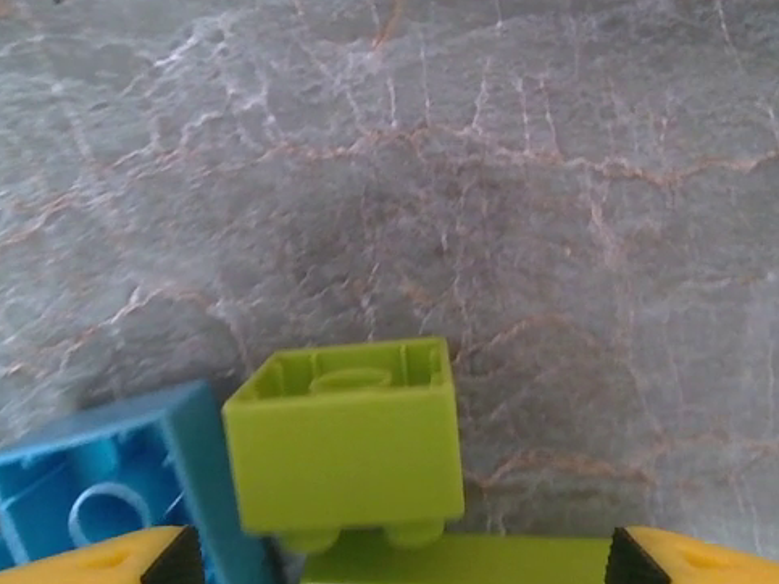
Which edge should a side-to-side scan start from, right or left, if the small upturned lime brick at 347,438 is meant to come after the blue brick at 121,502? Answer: left
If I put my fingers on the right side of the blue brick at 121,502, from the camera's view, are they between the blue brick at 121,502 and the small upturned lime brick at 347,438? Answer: yes
